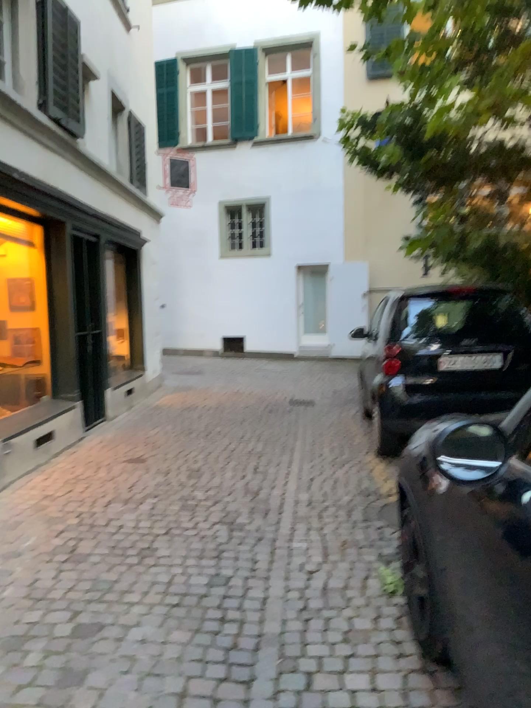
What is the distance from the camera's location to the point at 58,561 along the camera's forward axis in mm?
3072

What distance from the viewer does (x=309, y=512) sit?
12.5 feet

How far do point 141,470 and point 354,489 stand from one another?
5.58ft

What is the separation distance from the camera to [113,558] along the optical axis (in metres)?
3.10

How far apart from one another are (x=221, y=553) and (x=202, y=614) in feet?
2.01

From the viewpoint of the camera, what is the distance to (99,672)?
2.17 meters

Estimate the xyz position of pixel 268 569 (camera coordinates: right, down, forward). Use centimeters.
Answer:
(2, 113, 298)

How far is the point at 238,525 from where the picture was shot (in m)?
3.57

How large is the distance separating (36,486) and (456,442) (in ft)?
11.8

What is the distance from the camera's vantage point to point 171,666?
2.21 meters

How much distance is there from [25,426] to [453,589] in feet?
12.5

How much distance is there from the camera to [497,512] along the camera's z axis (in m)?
1.38

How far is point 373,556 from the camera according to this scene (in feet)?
10.2

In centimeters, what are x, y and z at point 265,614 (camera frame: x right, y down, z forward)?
(0, 117, 257)

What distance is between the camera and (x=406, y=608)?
2529 mm

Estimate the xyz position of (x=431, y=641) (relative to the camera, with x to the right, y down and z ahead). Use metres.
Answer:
(0.65, 1.15, 2.29)
